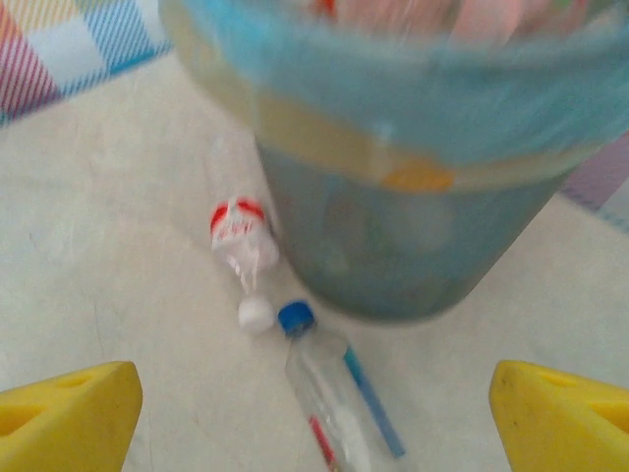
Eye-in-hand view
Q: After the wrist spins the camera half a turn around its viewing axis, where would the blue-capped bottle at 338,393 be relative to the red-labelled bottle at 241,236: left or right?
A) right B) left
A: B) left
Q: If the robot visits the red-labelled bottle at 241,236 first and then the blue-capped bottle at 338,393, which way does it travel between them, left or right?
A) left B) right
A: B) right
